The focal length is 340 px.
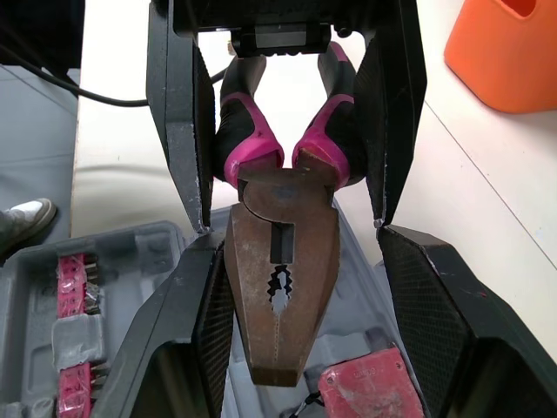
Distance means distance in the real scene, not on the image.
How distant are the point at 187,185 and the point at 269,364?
5.2cm

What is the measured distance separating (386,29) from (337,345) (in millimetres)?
196

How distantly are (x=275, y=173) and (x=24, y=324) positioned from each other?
232mm

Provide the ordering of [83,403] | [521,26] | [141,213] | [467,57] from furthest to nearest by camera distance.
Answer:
1. [467,57]
2. [521,26]
3. [141,213]
4. [83,403]

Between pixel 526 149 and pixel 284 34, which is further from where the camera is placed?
pixel 526 149

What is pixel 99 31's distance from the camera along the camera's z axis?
45.1cm

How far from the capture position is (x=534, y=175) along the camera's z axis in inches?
14.42

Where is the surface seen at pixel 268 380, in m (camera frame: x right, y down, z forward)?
(-0.002, 0.033, 0.066)

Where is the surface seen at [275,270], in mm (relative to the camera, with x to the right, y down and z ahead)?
(-1, 13, 74)

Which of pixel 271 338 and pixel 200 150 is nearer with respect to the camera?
pixel 271 338

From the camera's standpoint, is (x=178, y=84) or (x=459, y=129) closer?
(x=178, y=84)

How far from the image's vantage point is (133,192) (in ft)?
0.990

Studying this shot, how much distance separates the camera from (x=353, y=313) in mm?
244

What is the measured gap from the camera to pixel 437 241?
0.082 m

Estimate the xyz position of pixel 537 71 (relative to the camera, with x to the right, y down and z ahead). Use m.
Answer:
(0.284, -0.153, 0.371)

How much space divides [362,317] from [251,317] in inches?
7.57

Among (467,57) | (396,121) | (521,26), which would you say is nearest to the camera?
(396,121)

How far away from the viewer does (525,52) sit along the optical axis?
1.193 ft

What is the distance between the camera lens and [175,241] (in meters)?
0.257

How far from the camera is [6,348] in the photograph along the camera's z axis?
0.683 ft

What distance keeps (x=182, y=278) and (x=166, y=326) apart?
0.045 feet

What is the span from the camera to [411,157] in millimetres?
94

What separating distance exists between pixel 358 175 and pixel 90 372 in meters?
0.202
